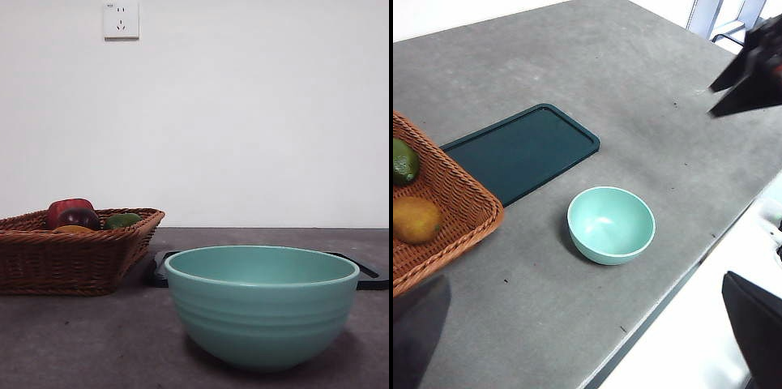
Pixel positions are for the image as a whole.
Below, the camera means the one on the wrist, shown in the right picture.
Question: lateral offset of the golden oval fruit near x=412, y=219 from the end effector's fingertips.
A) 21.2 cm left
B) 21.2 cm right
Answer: A)

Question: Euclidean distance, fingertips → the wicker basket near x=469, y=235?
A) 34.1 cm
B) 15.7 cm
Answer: A)

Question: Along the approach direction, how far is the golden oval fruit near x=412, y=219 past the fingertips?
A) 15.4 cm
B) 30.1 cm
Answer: B)

